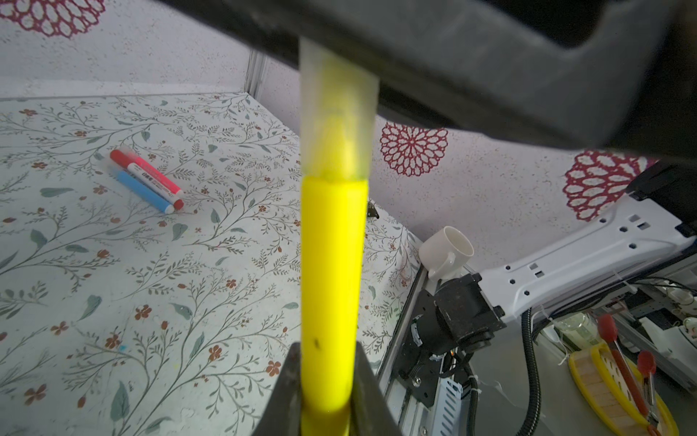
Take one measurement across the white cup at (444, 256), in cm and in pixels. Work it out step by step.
Actual size ≈ 11.3 cm
Edge pixels: (427, 269), (469, 240)
Apparent size = sqrt((469 - 427)^2 + (269 - 240)^2) = 51 px
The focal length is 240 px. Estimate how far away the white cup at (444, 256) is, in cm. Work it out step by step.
Depth = focal length * actual size / apparent size = 240 * 11.3 / 51 = 53.2 cm
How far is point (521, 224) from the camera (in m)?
0.562
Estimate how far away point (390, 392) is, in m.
0.356
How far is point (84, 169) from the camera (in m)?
0.377
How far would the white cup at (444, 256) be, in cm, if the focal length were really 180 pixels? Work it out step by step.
Depth = focal length * actual size / apparent size = 180 * 11.3 / 51 = 39.9 cm
